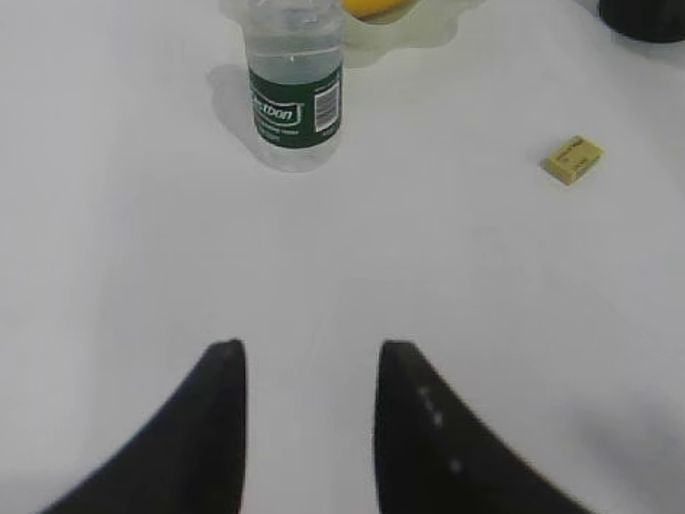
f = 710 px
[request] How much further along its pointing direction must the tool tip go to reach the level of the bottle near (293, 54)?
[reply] around 30.2 cm
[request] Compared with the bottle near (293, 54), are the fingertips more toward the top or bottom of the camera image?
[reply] bottom
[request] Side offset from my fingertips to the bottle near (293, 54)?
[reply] left 0.4 cm
